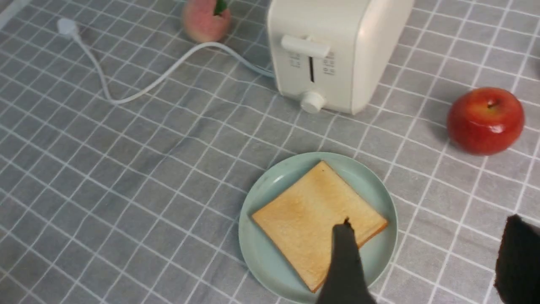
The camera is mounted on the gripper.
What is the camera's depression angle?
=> 58 degrees
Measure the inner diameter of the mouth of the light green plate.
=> 17.4 centimetres
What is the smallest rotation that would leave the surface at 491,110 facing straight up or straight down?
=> 7 degrees
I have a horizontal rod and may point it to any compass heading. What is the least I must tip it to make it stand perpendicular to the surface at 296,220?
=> 83 degrees
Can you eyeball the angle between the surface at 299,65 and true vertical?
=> 2 degrees
